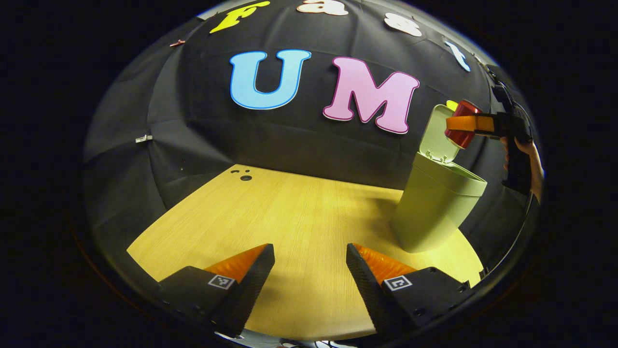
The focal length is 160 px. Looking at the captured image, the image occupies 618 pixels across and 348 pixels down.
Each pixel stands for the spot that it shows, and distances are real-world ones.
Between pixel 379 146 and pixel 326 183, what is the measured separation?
1.017 ft

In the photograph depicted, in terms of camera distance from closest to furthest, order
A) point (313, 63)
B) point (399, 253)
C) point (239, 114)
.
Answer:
point (399, 253) < point (313, 63) < point (239, 114)

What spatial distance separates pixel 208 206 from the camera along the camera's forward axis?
1.439ft

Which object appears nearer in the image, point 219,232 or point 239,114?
point 219,232

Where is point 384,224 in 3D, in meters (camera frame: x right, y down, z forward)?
(0.264, 0.184, 0.475)

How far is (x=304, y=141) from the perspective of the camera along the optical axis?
626 millimetres

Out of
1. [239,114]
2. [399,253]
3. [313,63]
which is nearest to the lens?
[399,253]

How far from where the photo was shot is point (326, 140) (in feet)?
2.01

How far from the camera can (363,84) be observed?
1.483ft

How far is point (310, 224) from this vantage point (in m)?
0.45

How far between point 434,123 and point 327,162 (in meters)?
0.47

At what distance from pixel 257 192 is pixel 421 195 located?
0.55 m

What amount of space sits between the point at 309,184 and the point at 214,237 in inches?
18.32

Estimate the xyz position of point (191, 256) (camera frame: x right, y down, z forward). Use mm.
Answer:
(-286, 216, 245)

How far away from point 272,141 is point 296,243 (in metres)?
0.48

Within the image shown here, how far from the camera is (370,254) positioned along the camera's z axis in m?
0.12

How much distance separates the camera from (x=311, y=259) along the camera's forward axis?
32.8 centimetres

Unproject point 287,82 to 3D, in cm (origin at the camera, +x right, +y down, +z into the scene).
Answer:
(-8.0, -41.1, 47.4)

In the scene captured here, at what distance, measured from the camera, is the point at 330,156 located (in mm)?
657

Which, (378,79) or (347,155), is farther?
(347,155)

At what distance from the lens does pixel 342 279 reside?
10.86 inches

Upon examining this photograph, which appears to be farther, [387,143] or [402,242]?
[387,143]

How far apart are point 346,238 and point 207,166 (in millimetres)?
755
